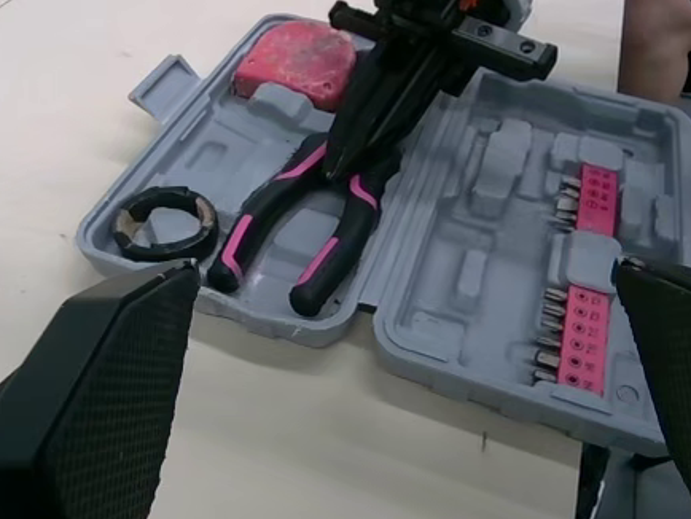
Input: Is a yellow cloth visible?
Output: no
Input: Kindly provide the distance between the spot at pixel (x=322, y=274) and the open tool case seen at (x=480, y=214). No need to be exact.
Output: approximately 0.09 m
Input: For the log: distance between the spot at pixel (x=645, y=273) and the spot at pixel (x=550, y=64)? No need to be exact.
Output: approximately 0.17 m
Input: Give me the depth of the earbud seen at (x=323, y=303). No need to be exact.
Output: No earbud in view, so I can't say.
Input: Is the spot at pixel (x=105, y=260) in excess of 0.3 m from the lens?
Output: no
